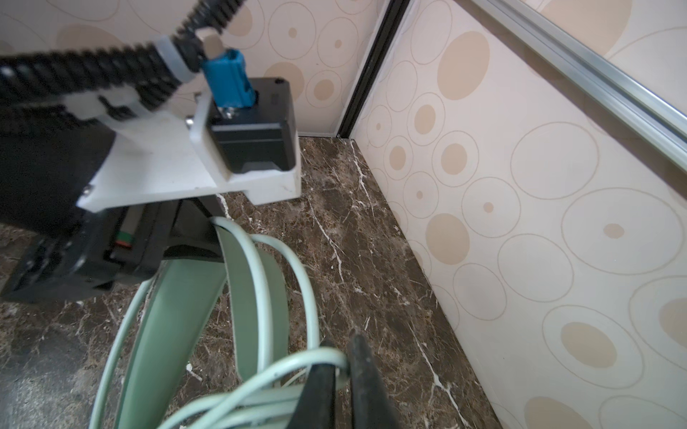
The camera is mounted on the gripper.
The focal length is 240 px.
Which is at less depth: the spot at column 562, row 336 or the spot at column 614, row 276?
the spot at column 614, row 276
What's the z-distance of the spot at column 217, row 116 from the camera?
approx. 9.4 centimetres
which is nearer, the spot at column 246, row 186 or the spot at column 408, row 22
the spot at column 246, row 186
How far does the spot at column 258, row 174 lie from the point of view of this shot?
approx. 11.2 centimetres
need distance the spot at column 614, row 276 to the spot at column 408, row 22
approx. 56.6 centimetres
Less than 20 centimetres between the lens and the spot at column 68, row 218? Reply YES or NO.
YES
